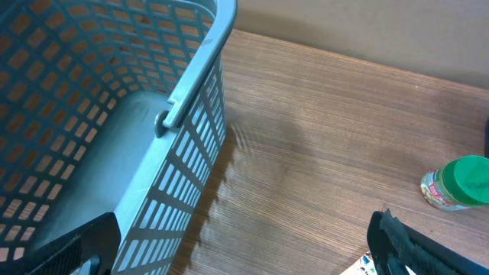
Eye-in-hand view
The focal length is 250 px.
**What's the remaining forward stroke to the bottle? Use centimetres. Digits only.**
20.2

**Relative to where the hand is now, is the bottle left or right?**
right

